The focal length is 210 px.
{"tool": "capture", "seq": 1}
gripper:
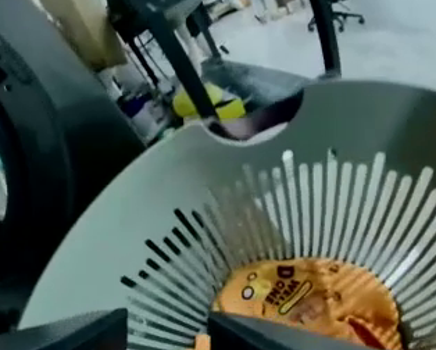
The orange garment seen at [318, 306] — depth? approx. 0.226 m
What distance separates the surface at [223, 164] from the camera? approx. 0.198 m
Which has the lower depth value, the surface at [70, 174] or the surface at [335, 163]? the surface at [335, 163]
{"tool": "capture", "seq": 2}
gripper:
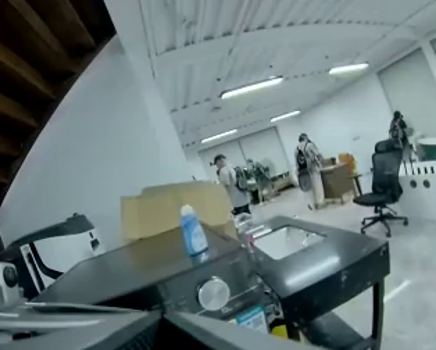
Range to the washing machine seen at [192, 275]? approx. 0.364 m
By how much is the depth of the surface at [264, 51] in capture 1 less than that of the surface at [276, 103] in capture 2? 3.068 m
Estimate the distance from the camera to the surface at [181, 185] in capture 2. approx. 1.078 m
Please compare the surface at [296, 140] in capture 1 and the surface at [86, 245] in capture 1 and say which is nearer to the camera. the surface at [86, 245] in capture 1
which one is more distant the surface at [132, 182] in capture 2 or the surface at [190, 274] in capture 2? the surface at [132, 182] in capture 2
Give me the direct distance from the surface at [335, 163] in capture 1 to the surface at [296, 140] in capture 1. approx. 0.042 m
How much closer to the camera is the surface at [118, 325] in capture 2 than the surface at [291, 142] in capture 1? 0.123 m
